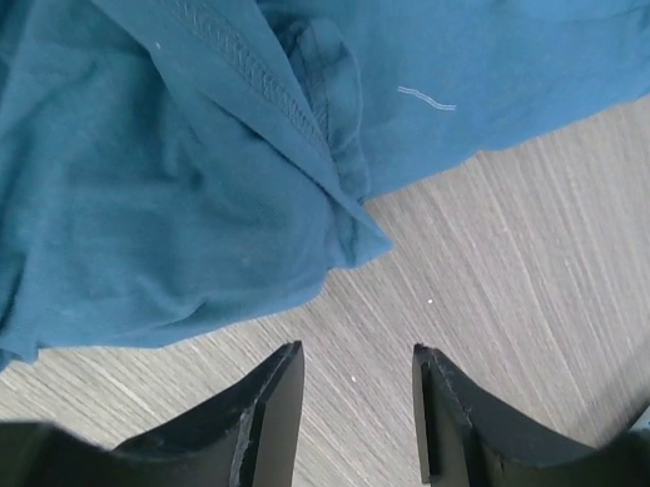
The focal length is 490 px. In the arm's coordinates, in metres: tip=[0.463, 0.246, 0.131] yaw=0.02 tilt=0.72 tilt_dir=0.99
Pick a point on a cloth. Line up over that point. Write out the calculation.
Cloth: pixel (179, 155)
Spot straight below the gripper: (302, 306)
Error right in the picture ≈ -0.041 m
Error up in the picture ≈ 0.058 m
Picture right, in the arm's axes = (cos(yaw), sin(yaw)) = (cos(0.02), sin(0.02)) = (1.000, 0.020)
Picture up, in the arm's axes = (-sin(yaw), cos(yaw)) = (-0.020, 1.000)
Move = error right × picture right + error up × picture up = -0.041 × (1.000, 0.020) + 0.058 × (-0.020, 1.000) = (-0.042, 0.057) m
Goal = tip + move = (0.463, 0.246) + (-0.042, 0.057) = (0.421, 0.303) m
Distance to move = √((-0.042)² + 0.057²) = 0.071 m
Already lined up (within 0.02 m)? 0.071 ≥ 0.02, so no
